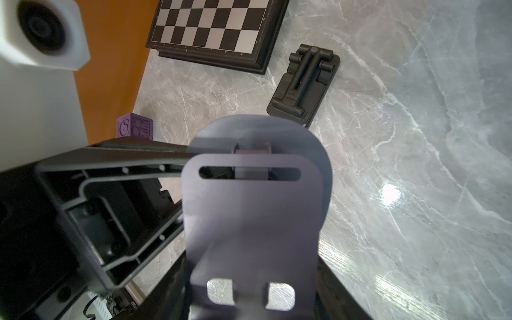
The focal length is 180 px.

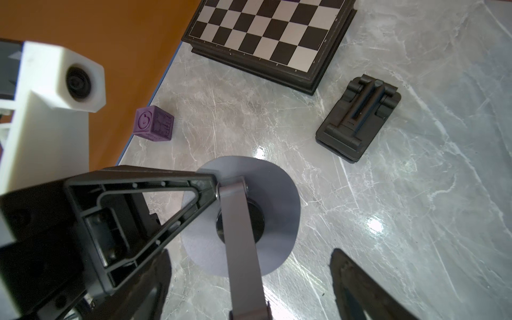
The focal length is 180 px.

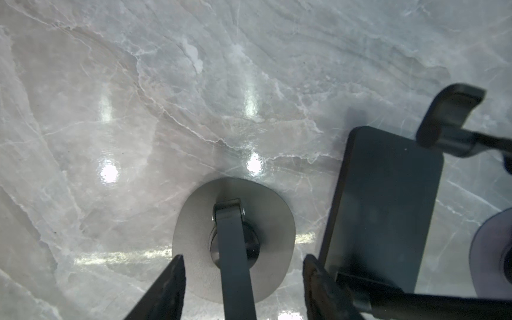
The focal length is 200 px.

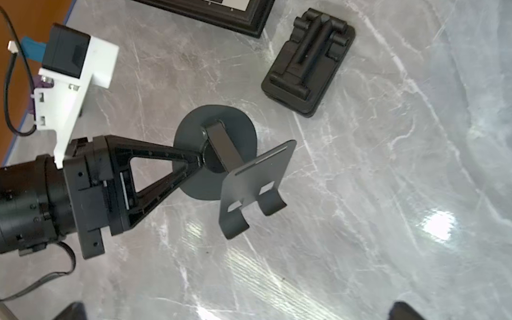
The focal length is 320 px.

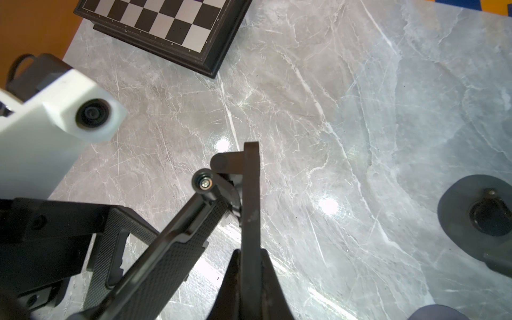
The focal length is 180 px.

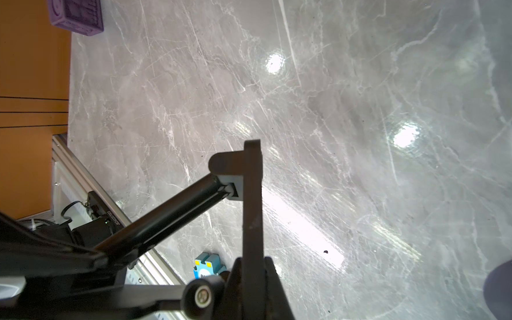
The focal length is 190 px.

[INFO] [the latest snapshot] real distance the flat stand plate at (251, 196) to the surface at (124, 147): 391 mm.
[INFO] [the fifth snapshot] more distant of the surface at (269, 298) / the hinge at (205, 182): The hinge at (205, 182).
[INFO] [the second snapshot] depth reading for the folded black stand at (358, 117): 249 mm.
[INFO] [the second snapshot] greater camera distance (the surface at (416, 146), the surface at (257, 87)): The surface at (257, 87).
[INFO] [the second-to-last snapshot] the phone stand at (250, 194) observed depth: 80 mm.
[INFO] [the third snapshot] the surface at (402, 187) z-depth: 149 mm.
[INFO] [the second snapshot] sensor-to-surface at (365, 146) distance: 246 mm.
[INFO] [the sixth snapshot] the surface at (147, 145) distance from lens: 341 mm.
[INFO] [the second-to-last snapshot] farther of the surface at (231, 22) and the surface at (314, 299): The surface at (231, 22).
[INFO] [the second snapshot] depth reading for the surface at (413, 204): 234 mm.
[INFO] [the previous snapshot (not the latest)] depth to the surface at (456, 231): 200 mm.
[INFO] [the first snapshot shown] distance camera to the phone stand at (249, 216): 77 mm.
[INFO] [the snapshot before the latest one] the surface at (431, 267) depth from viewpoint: 201 mm.
